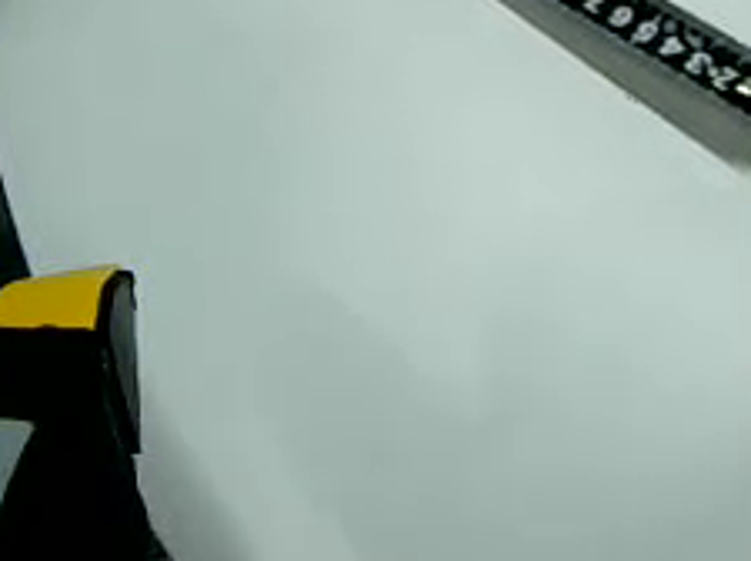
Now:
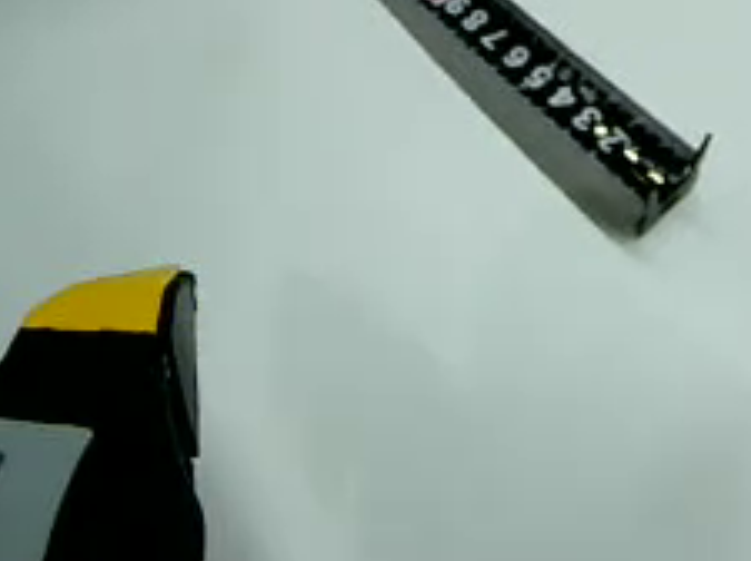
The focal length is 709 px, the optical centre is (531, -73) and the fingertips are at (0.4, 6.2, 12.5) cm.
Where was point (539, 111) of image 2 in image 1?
[653, 61]
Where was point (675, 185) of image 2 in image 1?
out of view
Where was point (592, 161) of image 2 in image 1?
[711, 99]
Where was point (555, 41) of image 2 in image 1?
out of view
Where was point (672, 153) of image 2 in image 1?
out of view
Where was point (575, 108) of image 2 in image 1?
[685, 55]
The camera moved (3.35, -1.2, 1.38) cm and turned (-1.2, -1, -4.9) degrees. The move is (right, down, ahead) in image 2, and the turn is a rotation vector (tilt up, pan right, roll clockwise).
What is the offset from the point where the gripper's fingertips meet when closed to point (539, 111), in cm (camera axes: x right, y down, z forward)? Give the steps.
Same point in image 1: (653, 61)
Lens distortion: small
With the camera's turn undone = (653, 61) rotated by (1.2, 1, 4.9) degrees = (654, 57)
Shift in x = 654 - 539 = 115 px
Pixels from centre = 654 - 531 = 123 px
Depth = (focal length * move right - pixels from centre * move ahead) / shift = (709 * 3.35 - 123 * 1.38) / 115 = (2375.15 - 169.74) / 115 = 2205.41 / 115 = 19.2 cm
Right of the camera = (x - centre x) * depth / focal length = (539 - 531) * 19.2 / 709 = 0.2 cm
Down from the camera = (y - centre y) * depth / focal length = (111 - (-73)) * 19.2 / 709 = 5.0 cm
Offset = (right, down, depth) - fingertips = (0.2, 5.0, 19.2) - (0.4, 6.2, 12.5) = (-0.2, -1.2, 6.7) cm
Between the fingers? no
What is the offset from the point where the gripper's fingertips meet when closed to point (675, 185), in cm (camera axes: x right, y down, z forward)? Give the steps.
Same point in image 1: out of view, so can't triangulate
Estimated depth: about 16.9 cm
Right of the camera: about 3.7 cm
Down from the camera: about 6.5 cm
Offset = (right, down, depth) - fingertips = (3.7, 6.5, 16.9) - (0.4, 6.2, 12.5) = (3.3, 0.3, 4.4) cm
Between the fingers? no
